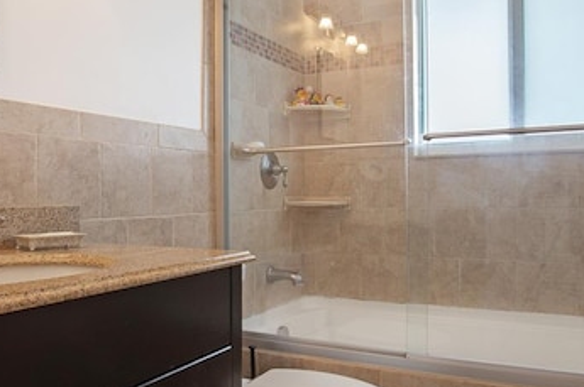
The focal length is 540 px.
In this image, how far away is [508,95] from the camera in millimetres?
2316

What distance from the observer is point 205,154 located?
2.18 metres

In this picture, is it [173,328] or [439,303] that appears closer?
[173,328]

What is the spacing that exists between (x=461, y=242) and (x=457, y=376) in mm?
732

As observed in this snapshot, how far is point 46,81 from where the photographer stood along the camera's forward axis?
1458 mm

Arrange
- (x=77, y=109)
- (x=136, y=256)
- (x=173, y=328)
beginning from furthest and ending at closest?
(x=77, y=109) → (x=136, y=256) → (x=173, y=328)

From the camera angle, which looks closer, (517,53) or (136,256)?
(136,256)

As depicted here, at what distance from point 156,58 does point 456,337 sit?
5.08ft

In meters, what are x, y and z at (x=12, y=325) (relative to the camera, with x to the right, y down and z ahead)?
(-0.38, 0.18, 0.71)

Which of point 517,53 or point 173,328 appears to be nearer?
point 173,328

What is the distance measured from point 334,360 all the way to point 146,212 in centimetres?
88

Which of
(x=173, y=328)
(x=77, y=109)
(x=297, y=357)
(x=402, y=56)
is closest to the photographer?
(x=173, y=328)

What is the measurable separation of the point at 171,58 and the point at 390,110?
0.99 m

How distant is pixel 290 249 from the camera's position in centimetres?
265

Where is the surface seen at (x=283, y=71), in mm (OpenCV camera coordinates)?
(-49, -591, 2682)

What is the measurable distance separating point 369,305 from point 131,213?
1260 millimetres

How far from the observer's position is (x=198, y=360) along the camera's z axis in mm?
1080

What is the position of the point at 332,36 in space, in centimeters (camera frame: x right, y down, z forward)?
(19, -77, 272)

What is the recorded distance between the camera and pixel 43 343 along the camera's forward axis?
0.75 metres

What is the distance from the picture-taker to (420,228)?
236 cm

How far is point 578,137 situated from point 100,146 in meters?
1.82

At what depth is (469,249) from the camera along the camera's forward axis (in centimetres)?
243

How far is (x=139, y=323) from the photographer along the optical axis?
0.93 meters
